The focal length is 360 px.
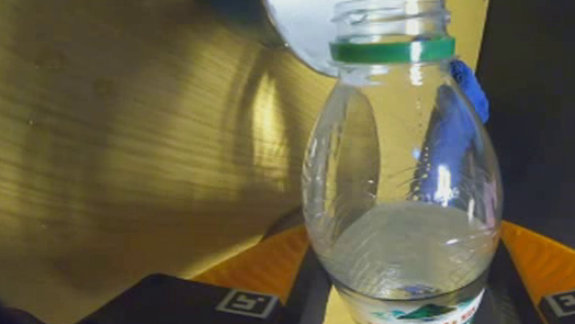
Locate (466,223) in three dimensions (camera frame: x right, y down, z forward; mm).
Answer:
(47, 20, 88)

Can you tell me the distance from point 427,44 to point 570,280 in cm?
8.5

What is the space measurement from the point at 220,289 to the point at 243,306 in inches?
0.44

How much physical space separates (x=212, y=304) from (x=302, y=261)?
0.039 m

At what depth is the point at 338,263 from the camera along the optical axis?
0.105 m

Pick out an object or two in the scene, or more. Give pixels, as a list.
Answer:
- water bottle (403, 185)

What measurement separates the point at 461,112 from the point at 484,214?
0.034 metres

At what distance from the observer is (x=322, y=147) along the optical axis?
99 millimetres

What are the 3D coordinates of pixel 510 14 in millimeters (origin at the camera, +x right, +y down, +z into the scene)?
(290, -225, 378)

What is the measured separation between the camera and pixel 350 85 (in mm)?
90

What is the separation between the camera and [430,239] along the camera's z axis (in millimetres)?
90

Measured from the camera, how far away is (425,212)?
8.8cm

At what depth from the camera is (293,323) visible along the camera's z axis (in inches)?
3.34

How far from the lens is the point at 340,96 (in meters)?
0.093

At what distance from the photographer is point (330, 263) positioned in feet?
0.354
